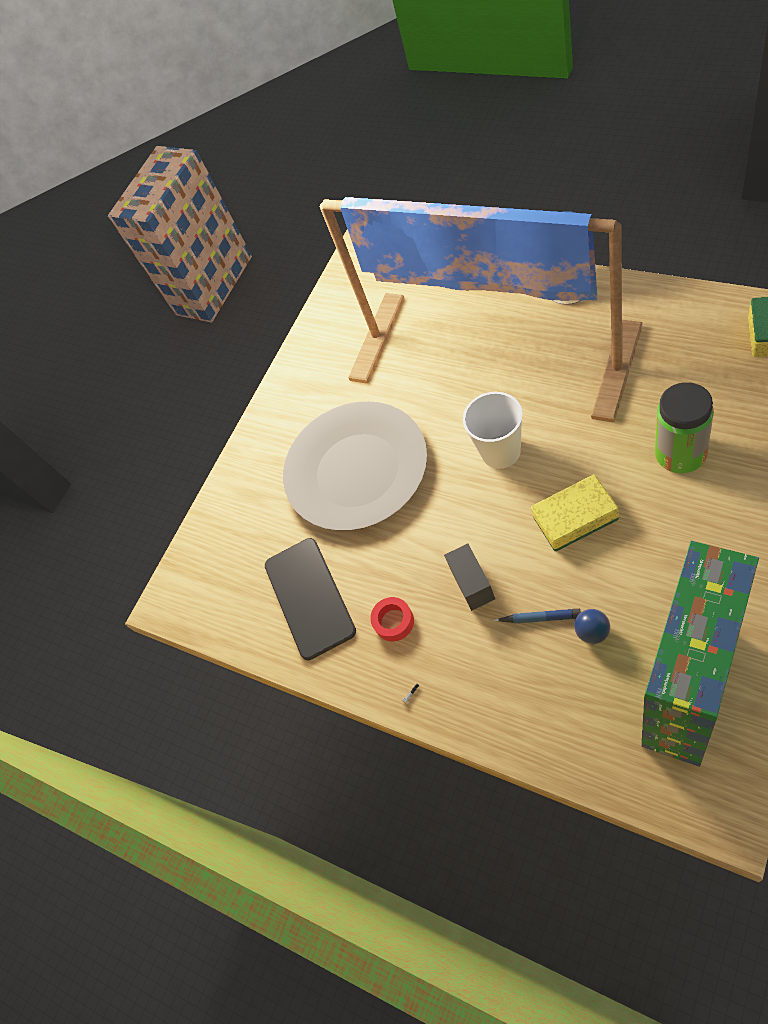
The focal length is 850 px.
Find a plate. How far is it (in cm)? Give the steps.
Position in the image: (354, 465)
Edge pixels: (288, 499), (421, 432)
Size in the image = sqrt((421 - 288)^2 + (499 - 432)^2) = 149 px
Physical size ≈ 20.1 cm
Depth = focal length * physical size / size in the image = 850 * 20.1 / 149 = 114.7 cm
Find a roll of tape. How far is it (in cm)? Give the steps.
Position in the image: (387, 607)
Edge pixels: (377, 603), (407, 634)
Size in the image = sqrt((407 - 377)^2 + (634 - 603)^2) = 43 px
Physical size ≈ 5.4 cm
Depth = focal length * physical size / size in the image = 850 * 5.4 / 43 = 106.7 cm
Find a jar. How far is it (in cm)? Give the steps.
Position in the image: (683, 427)
Edge pixels: (656, 425), (710, 430)
Size in the image = sqrt((710 - 656)^2 + (430 - 425)^2) = 54 px
Physical size ≈ 5.9 cm
Depth = focal length * physical size / size in the image = 850 * 5.9 / 54 = 92.9 cm
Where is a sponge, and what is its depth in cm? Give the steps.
Position in the image: (575, 512)
Edge pixels: (541, 530), (609, 495)
Size in the image = sqrt((609 - 541)^2 + (530 - 495)^2) = 76 px
Physical size ≈ 9.2 cm
Depth = focal length * physical size / size in the image = 850 * 9.2 / 76 = 102.9 cm
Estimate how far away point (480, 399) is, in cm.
106.8
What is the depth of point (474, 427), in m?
1.088
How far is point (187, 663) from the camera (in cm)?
204.0
